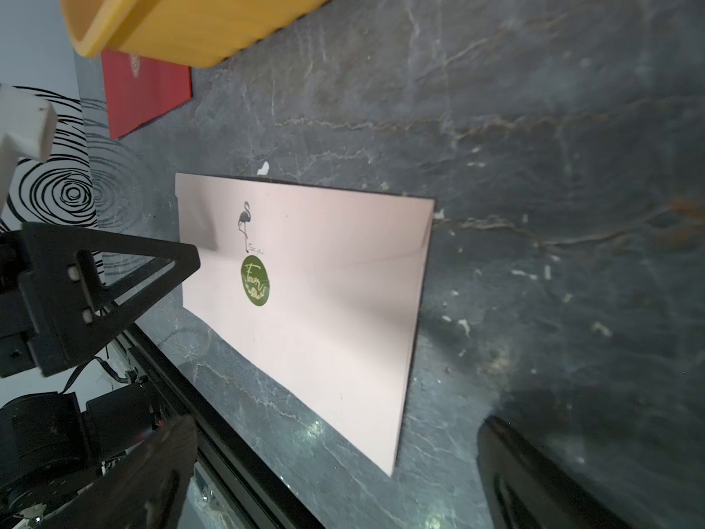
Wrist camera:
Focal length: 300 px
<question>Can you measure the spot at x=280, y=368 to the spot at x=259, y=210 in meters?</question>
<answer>0.090</answer>
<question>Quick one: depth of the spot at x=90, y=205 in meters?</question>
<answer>0.501</answer>
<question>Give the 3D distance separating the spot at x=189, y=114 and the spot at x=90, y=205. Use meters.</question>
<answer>0.459</answer>
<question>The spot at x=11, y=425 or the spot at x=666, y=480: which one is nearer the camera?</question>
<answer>spot at x=666, y=480</answer>
